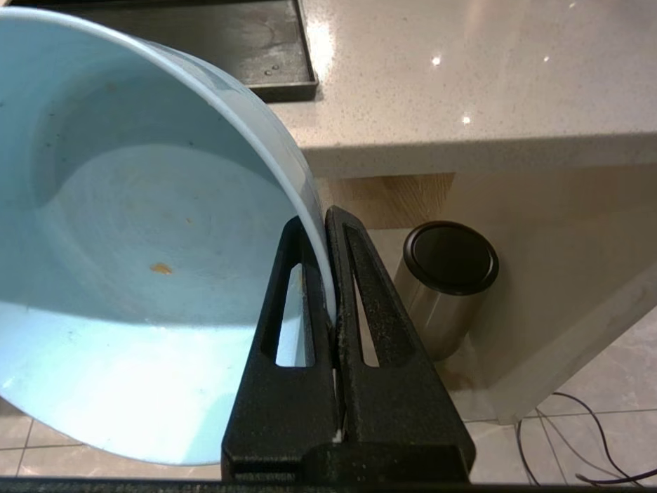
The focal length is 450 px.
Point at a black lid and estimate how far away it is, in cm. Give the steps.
Location: (450, 260)
Edge pixels: (405, 241), (496, 274)
Apparent span = sqrt((496 - 405)**2 + (274 - 241)**2) = 97 px
True span ~ 20.2 cm
Depth = focal length * true span / apparent span = 450 * 20.2 / 97 = 93.7 cm
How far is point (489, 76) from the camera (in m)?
0.462
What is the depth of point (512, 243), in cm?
95.7
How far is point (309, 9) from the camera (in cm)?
55.7
